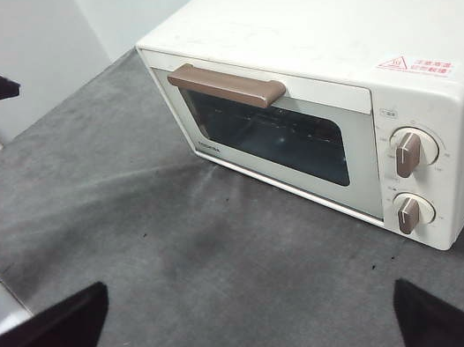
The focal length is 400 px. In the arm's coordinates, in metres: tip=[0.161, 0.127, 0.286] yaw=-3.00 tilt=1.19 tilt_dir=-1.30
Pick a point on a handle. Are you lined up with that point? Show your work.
Handle: at (254, 92)
Spot straight below the gripper: below the image
Gap right in the image ≈ -0.019 m
Gap up in the image ≈ 0.242 m
Image right, in the arm's axes = (cos(yaw), sin(yaw)) = (cos(-3.00), sin(-3.00)) = (-0.990, -0.141)
Image up, in the arm's axes = (-sin(yaw), cos(yaw)) = (0.141, -0.990)
Move = gap right * image right + gap up * image up = -0.019 * (-0.990, -0.141) + 0.242 * (0.141, -0.990) = (0.053, -0.237) m
Target = tip + move = (0.161, 0.127) + (0.053, -0.237) = (0.214, -0.110) m
Length of the move = sqrt(0.053^2 + (-0.237)^2) = 0.243 m
Lined up (within 0.02 m)? 0.243 >= 0.02, so no
